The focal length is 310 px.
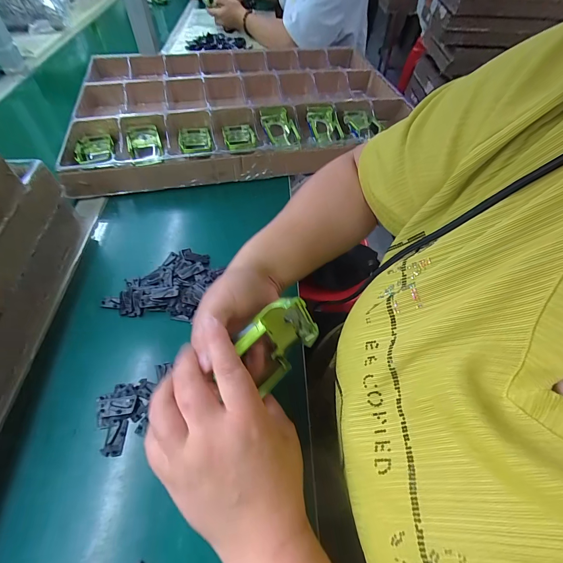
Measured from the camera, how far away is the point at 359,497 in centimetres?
20.5

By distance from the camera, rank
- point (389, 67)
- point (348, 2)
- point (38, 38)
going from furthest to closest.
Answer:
point (389, 67)
point (38, 38)
point (348, 2)

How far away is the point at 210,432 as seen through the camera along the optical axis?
199 mm

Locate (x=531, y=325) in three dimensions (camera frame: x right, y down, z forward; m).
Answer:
(0.135, 0.024, 0.170)

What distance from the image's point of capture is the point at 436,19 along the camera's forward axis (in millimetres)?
1280

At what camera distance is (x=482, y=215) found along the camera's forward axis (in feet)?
0.67

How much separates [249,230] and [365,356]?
0.43m

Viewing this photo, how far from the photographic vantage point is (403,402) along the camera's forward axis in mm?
205

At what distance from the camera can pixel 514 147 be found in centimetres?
19.0

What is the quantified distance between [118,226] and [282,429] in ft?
1.45

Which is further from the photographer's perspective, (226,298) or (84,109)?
(84,109)

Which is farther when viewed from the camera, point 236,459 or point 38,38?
point 38,38

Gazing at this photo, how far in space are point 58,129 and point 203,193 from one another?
699 mm

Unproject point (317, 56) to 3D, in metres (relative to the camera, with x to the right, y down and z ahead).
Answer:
(0.093, -0.586, 0.818)

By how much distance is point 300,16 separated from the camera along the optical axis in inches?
32.03

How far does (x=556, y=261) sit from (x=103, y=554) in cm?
37.7

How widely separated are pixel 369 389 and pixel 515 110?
19.6cm

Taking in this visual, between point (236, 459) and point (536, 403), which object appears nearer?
point (536, 403)

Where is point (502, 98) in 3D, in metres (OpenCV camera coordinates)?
(0.137, -0.113, 0.194)

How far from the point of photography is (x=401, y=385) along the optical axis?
213mm

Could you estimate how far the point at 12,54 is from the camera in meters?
0.73

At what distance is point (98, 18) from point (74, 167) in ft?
3.82

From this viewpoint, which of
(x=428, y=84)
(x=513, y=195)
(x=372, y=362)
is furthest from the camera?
(x=428, y=84)
